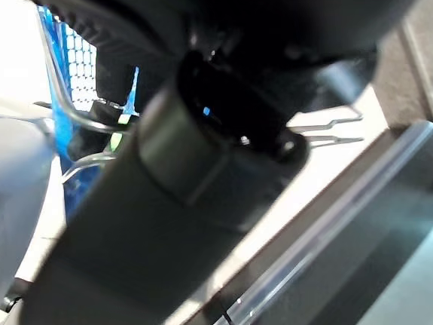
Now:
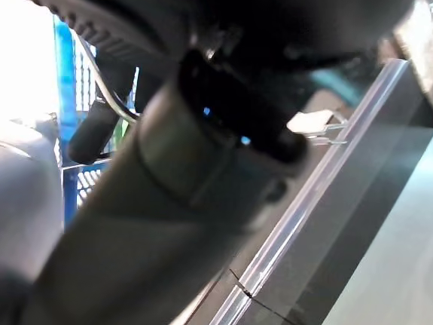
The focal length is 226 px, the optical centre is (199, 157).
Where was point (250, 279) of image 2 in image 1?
[239, 313]
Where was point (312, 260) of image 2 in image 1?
[310, 309]
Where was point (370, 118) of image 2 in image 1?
[393, 171]
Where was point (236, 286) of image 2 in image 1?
[223, 316]
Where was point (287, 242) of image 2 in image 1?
[287, 282]
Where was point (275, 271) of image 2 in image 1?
[269, 311]
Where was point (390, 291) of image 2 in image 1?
out of view
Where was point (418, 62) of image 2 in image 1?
out of view
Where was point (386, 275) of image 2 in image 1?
out of view
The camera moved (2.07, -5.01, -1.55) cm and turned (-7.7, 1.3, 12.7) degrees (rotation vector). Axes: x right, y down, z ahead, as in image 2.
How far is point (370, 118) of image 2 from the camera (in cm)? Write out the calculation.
Same point in image 1: (393, 171)
Lens distortion: small
Corrected for the turn = (393, 171) rotated by (7.7, -1.3, -12.7) degrees = (382, 99)
Disparity in y = 99 - 118 = -19 px
Pixels from centre = 99 - 157 = -58 px
Depth = (focal length × move down - pixels from centre × move ahead) / disparity = (226 × (-5.01) - (-58) × (-1.55)) / (-19) = (-1132.26 - 89.9) / (-19) = -1222.16 / (-19) = 64.3 cm
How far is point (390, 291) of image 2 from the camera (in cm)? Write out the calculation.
Same point in image 1: out of view, so can't triangulate
Estimated depth ≈ 60.9 cm
